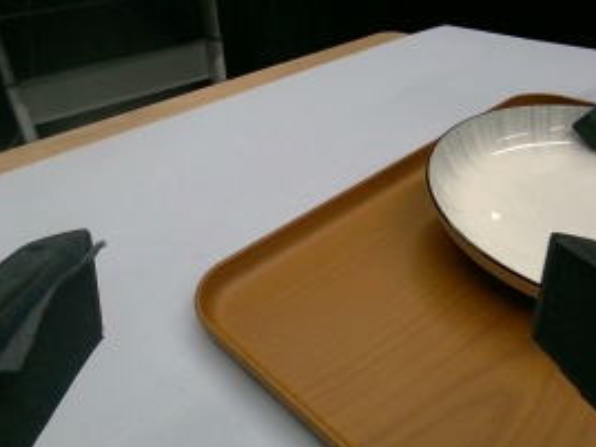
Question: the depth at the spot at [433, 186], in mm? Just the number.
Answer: 279

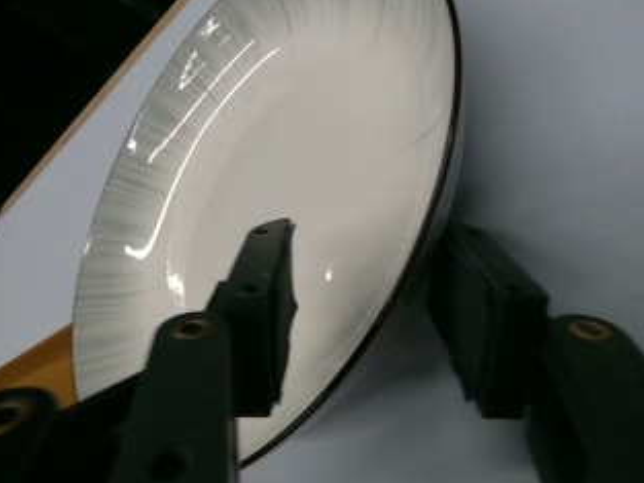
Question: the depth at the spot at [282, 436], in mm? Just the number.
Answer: 81

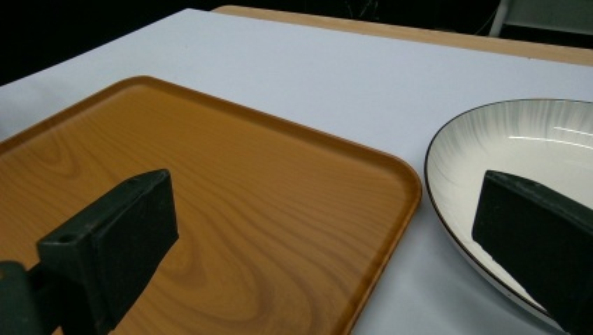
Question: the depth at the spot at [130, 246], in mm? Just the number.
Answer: 69

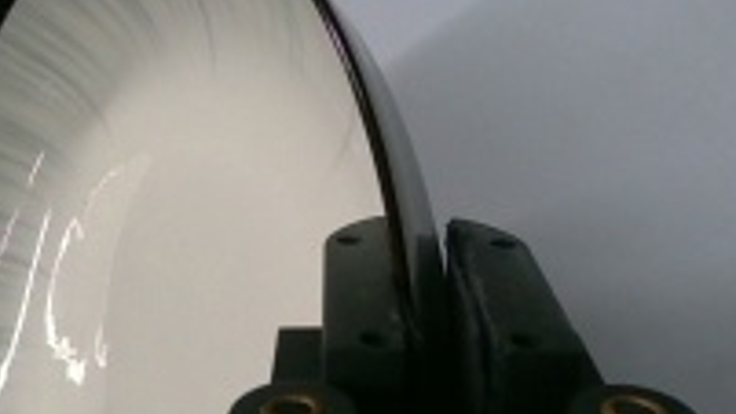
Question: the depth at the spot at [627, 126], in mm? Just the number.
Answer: 175

